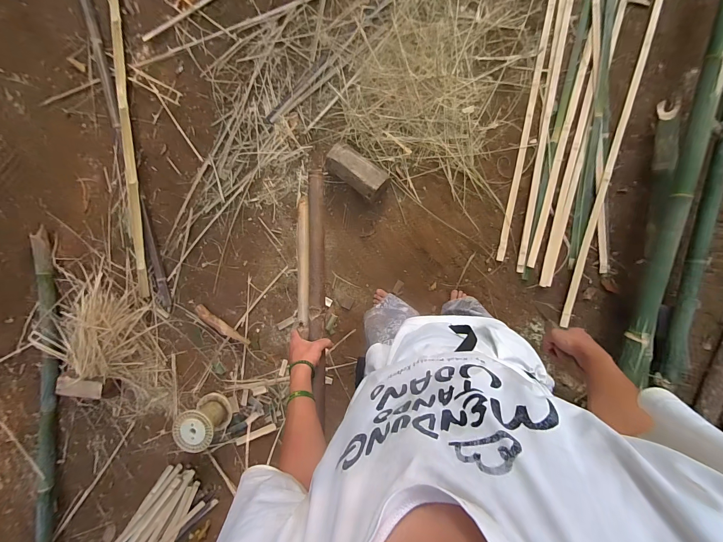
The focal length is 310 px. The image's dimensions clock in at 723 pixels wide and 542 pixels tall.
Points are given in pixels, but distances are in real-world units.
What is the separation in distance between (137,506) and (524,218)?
2593 mm

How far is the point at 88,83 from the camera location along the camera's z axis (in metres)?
1.626

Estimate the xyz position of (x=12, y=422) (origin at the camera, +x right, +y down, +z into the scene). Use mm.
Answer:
(-2132, 922, 1872)

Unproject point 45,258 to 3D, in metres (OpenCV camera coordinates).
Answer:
(-1.710, -0.070, 1.662)

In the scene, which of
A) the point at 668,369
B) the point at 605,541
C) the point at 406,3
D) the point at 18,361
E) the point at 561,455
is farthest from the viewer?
the point at 18,361

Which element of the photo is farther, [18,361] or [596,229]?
[18,361]

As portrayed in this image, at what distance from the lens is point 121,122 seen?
157.9 centimetres

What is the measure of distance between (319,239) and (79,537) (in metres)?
2.550

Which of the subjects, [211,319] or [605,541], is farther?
[211,319]

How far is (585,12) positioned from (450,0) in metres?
0.572

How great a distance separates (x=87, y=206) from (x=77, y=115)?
49.6 cm

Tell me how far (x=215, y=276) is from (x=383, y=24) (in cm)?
146.0

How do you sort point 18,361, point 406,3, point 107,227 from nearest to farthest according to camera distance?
1. point 406,3
2. point 107,227
3. point 18,361

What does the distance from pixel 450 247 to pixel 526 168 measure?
47.3 centimetres

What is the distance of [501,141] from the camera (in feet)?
4.504

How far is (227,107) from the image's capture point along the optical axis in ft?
5.114

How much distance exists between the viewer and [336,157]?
1.375 metres

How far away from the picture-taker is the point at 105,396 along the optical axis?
1675mm

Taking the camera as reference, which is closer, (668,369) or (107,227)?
(668,369)

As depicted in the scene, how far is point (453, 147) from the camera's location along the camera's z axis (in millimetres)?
1390

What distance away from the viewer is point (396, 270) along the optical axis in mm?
1453

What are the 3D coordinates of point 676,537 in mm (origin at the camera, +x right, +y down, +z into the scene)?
(166, 140, 161)

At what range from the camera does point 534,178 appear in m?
1.347
